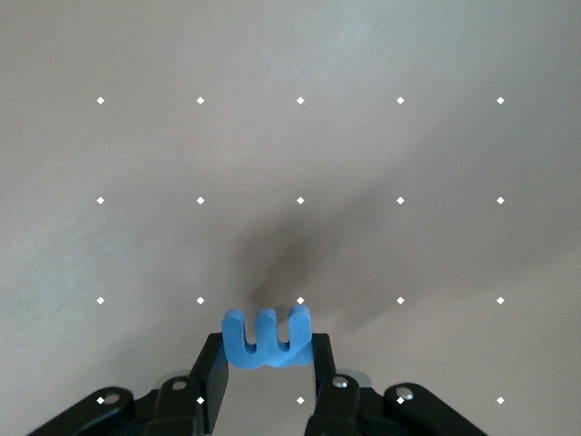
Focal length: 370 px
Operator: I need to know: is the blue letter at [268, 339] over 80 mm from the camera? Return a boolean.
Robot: True
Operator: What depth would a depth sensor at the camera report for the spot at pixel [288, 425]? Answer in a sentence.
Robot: The spot at pixel [288, 425] lies at roughly 185 mm from the camera.
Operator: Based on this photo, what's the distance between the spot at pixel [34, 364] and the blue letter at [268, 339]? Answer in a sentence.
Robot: Going straight from the spot at pixel [34, 364] to the blue letter at [268, 339] covers 124 mm.
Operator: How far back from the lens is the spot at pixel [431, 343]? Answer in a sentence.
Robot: In this image, the depth of the spot at pixel [431, 343] is roughly 179 mm.
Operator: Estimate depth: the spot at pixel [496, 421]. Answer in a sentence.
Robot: Measured from the camera, the spot at pixel [496, 421] is 188 mm away.
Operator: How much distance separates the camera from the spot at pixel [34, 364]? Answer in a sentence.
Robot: The camera is separated from the spot at pixel [34, 364] by 177 mm.
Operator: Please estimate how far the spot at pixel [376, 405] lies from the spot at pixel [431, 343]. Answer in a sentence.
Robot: The actual distance between the spot at pixel [376, 405] and the spot at pixel [431, 343] is close to 81 mm.
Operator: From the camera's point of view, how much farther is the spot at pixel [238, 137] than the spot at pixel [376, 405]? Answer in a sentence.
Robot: The front-to-back separation from the spot at pixel [376, 405] back to the spot at pixel [238, 137] is 48 mm.
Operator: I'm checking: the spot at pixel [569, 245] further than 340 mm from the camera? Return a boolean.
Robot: False
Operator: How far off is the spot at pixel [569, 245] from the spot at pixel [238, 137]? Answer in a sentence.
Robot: The real-world distance between the spot at pixel [238, 137] and the spot at pixel [569, 245] is approximately 162 mm.
